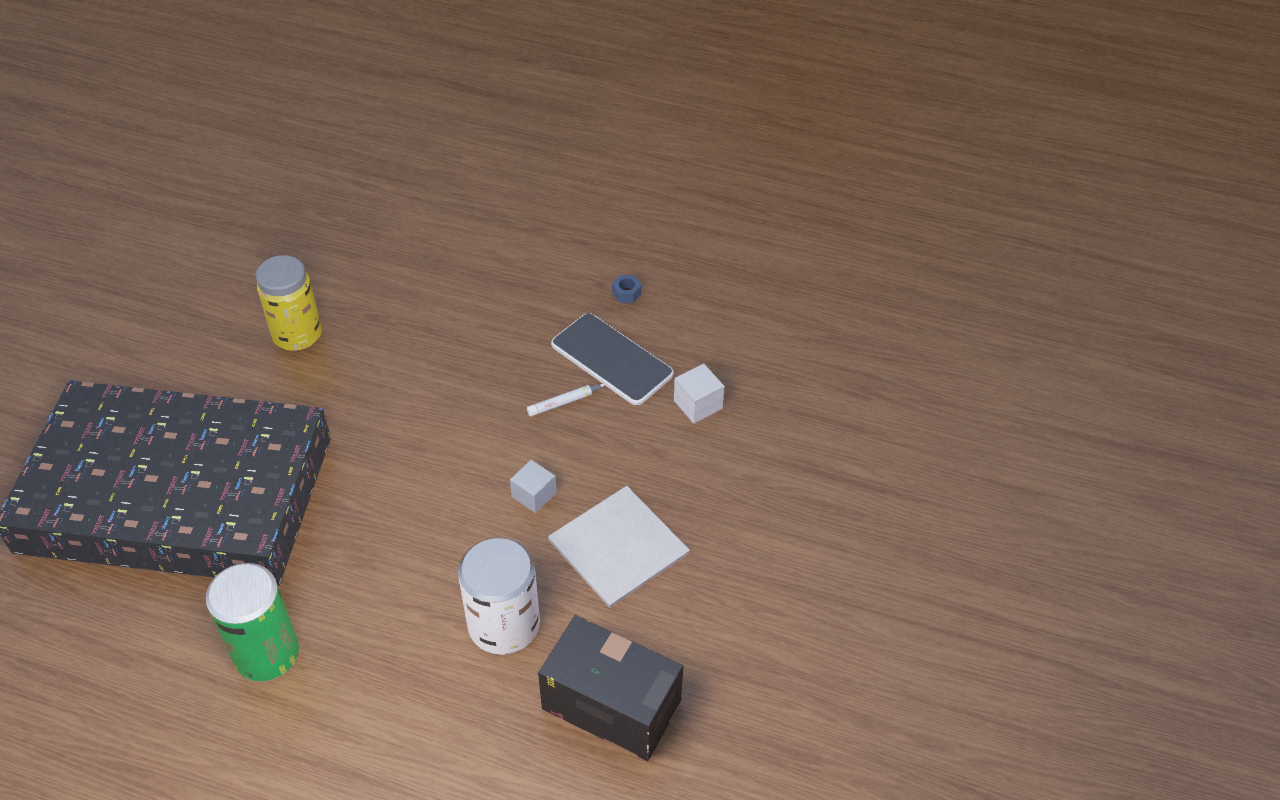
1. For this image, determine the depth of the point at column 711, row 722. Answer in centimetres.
About 133cm
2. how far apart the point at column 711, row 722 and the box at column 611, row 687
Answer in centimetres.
About 12cm
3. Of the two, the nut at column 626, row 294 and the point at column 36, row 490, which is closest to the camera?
The point at column 36, row 490
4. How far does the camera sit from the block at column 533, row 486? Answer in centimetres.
About 147cm
